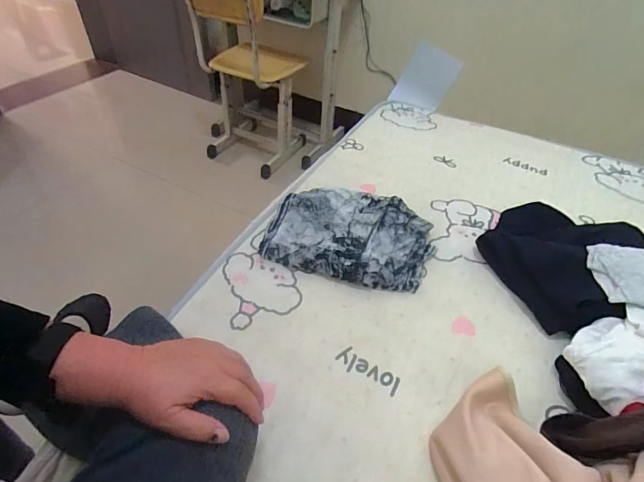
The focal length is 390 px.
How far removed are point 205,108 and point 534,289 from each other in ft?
6.279

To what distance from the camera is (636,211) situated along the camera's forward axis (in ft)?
2.885

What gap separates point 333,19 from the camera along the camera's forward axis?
1.393 m

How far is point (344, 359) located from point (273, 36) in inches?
55.52

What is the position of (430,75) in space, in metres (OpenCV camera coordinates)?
(0.443, -0.676, 1.603)

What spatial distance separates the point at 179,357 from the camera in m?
0.384

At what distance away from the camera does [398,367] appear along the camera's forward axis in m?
0.583

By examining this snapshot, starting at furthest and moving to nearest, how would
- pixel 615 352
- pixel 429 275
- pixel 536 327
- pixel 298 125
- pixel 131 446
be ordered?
1. pixel 298 125
2. pixel 429 275
3. pixel 536 327
4. pixel 615 352
5. pixel 131 446

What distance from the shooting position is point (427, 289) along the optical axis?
2.255ft

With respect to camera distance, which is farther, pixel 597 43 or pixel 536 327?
pixel 597 43

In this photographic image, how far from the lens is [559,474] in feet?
1.447

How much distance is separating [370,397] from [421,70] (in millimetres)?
1458

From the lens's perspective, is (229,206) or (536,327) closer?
(536,327)

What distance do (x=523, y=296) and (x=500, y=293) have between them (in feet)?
0.114

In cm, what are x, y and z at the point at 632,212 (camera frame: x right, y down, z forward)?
(69.0, -6.3, 87.2)

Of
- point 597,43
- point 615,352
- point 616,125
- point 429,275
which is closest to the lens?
point 615,352

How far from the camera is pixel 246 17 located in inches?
50.98

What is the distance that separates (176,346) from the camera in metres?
0.400

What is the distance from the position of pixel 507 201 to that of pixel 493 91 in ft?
3.025

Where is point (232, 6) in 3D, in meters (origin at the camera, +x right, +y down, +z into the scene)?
(-0.294, -0.766, 1.282)

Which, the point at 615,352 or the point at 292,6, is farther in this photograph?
the point at 292,6

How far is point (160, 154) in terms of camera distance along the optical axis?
1.835 meters

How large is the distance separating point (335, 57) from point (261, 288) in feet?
3.983
